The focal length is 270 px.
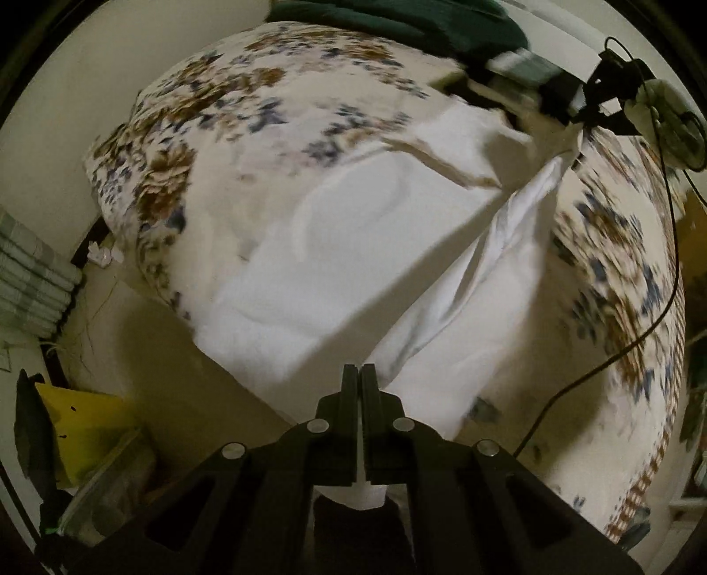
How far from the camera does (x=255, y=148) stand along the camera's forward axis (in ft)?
1.13

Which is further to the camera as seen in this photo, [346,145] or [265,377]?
[346,145]

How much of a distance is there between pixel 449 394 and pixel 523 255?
0.19 m

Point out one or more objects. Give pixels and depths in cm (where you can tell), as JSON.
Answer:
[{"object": "white garment", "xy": [309, 247], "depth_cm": 29.4}, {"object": "dark green fabric", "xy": [397, 22]}, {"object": "black cable", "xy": [676, 281]}, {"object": "folded plaid cloth", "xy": [31, 274]}, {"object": "floral bedsheet", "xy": [185, 146], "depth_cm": 35.4}]

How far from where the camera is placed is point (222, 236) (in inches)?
12.66

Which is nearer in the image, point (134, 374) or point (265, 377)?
point (265, 377)

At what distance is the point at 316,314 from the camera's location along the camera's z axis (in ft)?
0.90

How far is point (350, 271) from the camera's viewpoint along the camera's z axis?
286mm

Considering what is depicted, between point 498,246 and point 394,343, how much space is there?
0.13 meters

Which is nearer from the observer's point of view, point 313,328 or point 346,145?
point 313,328

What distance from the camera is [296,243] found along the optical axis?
11.67 inches

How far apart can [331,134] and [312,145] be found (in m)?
0.04

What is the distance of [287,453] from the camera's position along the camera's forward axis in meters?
0.07

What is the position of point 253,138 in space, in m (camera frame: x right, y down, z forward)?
(-0.160, -0.252, 0.351)

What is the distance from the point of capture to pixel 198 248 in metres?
0.32

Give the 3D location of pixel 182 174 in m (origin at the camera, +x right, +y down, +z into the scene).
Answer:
(-0.278, -0.201, 0.338)

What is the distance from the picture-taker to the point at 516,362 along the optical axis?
25.4cm

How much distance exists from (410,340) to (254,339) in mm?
180
